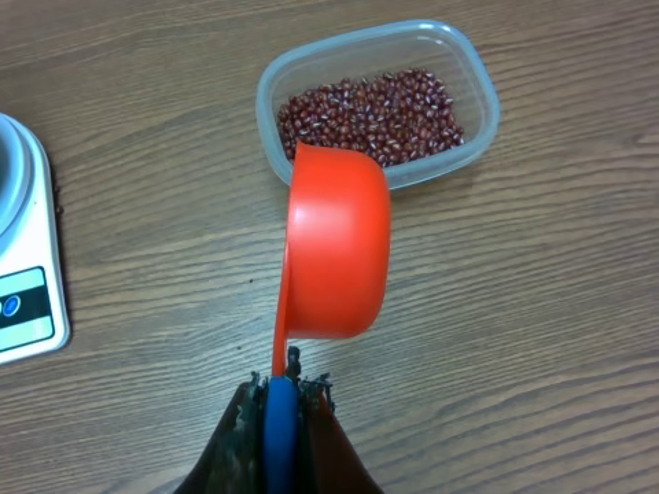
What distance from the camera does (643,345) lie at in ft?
1.11

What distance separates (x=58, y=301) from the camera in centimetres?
31.5

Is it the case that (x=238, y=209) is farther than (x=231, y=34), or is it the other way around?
(x=231, y=34)

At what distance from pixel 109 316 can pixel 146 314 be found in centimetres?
2.9

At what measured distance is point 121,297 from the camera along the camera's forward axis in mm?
335

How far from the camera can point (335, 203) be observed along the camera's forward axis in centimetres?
10.5

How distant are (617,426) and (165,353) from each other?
0.32m

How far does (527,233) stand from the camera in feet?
1.18

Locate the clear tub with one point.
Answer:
(488, 124)

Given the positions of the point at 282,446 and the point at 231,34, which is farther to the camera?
the point at 231,34

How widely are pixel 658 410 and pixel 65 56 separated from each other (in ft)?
1.85

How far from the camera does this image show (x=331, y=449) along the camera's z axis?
6.5 cm

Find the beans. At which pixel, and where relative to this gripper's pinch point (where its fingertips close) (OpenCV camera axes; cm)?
(368, 113), offset (3.7, -13.5, 24.3)

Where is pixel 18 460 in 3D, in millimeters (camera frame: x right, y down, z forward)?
(-221, 152, 298)

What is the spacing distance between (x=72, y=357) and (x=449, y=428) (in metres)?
0.28

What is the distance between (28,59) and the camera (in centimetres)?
39.9

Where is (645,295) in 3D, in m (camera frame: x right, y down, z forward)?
(0.234, 0.036, 0.349)

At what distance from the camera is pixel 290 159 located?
1.064ft

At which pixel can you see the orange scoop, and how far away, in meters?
(337, 247), 0.103 meters
